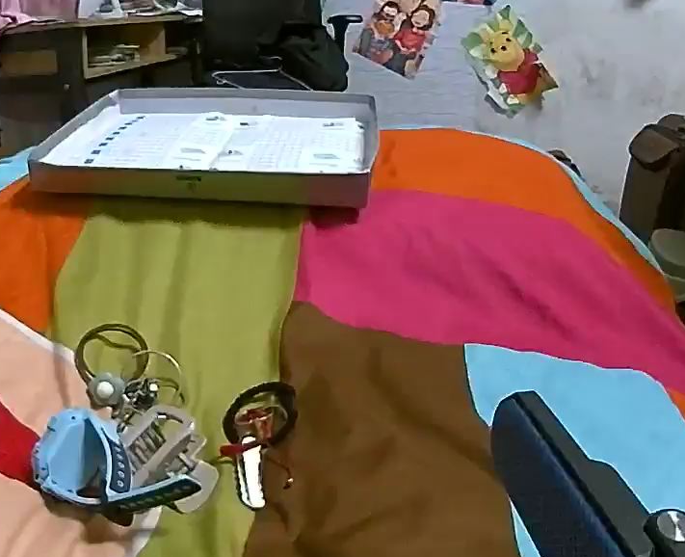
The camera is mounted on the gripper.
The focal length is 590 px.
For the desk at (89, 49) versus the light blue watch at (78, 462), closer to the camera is the light blue watch.
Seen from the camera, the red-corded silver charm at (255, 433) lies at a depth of 1.2 feet.
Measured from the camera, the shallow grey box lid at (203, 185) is 1.7 feet away.
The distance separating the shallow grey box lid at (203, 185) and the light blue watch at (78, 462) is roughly 0.9 feet.
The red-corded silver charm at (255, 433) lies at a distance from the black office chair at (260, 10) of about 6.5 feet.
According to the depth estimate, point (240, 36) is 6.4 feet from the camera.
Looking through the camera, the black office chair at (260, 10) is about 6.6 feet away.
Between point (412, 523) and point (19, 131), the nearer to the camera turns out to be point (412, 523).
